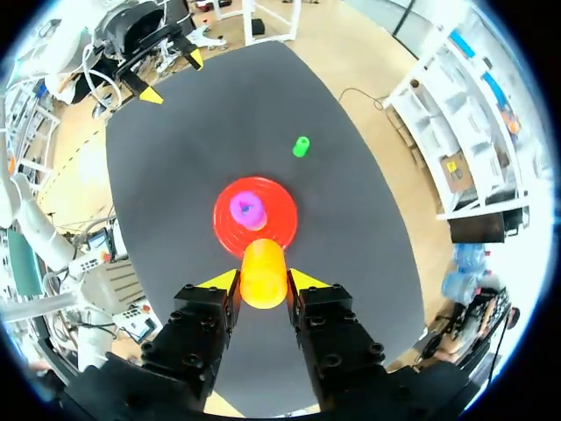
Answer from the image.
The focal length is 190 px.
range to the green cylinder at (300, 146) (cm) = 36
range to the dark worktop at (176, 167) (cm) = 39
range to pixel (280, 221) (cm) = 36
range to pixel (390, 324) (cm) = 35
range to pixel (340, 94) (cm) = 126
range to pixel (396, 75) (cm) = 132
